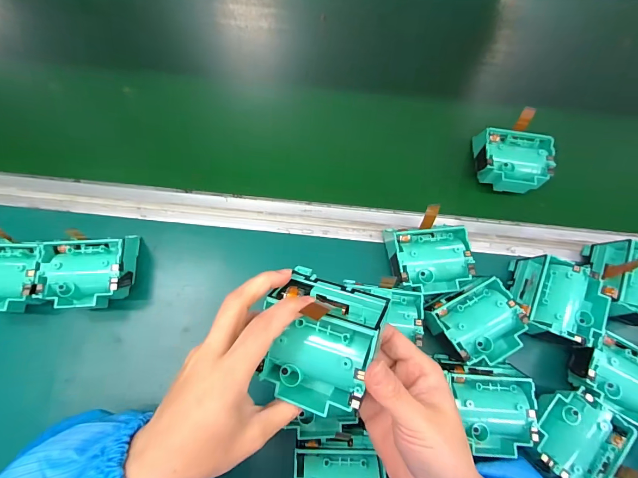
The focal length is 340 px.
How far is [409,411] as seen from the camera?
0.193m

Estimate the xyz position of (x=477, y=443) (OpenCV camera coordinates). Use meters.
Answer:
(0.133, 0.171, 0.278)

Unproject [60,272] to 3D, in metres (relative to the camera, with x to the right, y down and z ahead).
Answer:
(-0.243, 0.033, 0.320)

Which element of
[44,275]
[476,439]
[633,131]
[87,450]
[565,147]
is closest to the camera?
[87,450]

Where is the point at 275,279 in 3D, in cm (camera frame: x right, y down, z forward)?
(-2.8, 2.6, 21.9)

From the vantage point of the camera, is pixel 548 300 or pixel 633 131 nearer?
pixel 548 300

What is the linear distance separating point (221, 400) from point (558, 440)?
285 millimetres

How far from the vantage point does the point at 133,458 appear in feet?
0.626

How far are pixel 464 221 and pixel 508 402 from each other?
192 millimetres

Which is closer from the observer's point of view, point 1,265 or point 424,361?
point 424,361

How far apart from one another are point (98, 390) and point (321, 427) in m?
0.226

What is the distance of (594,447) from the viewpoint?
280 mm

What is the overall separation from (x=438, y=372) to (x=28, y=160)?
1.348 m

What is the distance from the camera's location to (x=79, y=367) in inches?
13.10

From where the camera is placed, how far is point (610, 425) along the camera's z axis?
11.21 inches

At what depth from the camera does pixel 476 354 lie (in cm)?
30.2

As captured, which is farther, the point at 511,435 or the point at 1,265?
the point at 1,265

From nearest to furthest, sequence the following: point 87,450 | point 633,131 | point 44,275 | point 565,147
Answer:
point 87,450 < point 44,275 < point 633,131 < point 565,147

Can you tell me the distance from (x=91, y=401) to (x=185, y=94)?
70.9 centimetres

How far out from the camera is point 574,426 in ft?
0.930

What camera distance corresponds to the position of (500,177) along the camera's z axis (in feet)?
1.237

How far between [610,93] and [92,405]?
99.0 centimetres

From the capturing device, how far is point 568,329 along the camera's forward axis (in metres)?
0.312
